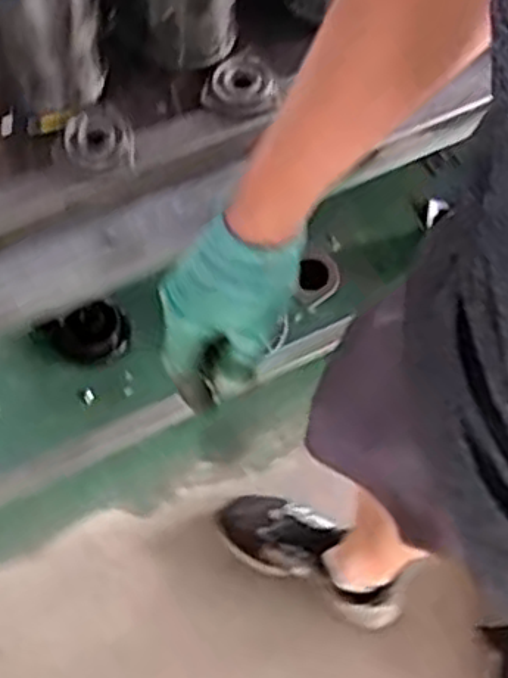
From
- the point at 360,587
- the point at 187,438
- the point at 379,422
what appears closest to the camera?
the point at 379,422

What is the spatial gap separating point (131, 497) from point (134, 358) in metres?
0.23

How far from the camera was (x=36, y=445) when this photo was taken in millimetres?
1449

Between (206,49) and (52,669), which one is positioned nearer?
(206,49)

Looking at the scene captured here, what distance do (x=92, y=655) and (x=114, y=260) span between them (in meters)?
0.79

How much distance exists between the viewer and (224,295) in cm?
55.3

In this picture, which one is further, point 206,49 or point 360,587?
point 360,587

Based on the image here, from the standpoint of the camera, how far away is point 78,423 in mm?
1478

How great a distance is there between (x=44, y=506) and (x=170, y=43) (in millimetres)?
809

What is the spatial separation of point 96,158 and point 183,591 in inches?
32.16

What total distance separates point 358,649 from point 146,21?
3.182 ft

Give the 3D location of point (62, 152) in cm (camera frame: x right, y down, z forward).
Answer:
(-15.9, -15.4, 72.0)

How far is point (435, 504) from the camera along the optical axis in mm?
649

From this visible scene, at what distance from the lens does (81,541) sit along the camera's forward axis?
1333 millimetres

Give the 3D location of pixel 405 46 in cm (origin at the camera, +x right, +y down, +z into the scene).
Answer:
(8.8, -17.0, 51.2)

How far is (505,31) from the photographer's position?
1.001 ft

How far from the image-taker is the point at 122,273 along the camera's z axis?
2.348ft

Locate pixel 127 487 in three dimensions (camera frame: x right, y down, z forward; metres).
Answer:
(-0.198, 0.229, 1.391)

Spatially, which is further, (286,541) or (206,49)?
(286,541)

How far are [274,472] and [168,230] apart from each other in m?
0.81

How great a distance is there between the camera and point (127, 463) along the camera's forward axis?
4.606 feet

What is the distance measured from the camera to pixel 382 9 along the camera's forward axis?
0.50 meters

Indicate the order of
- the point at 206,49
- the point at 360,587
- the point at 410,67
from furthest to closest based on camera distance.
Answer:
the point at 360,587 > the point at 206,49 > the point at 410,67
